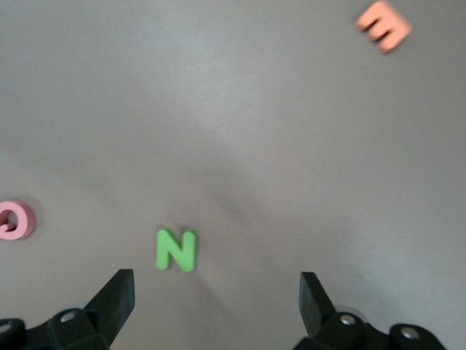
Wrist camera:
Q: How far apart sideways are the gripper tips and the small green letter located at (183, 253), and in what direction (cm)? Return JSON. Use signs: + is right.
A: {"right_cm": -3.0}
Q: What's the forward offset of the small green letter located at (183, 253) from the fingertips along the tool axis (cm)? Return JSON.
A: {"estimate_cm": 5.6}
